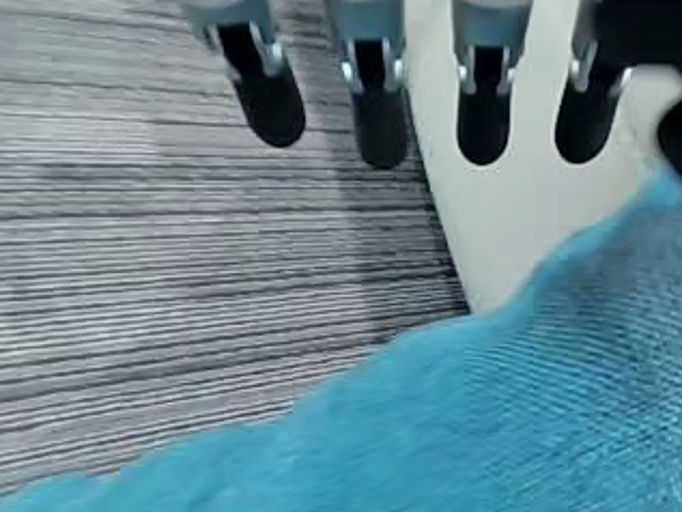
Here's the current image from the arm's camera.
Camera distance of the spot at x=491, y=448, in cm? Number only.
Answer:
15.2
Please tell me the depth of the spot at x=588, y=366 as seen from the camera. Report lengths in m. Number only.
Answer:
0.146
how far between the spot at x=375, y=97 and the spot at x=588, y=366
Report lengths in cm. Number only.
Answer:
7.8
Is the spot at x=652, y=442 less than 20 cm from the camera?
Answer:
Yes.
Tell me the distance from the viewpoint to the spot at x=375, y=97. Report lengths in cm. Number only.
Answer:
16.2
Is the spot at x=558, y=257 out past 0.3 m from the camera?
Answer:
No.
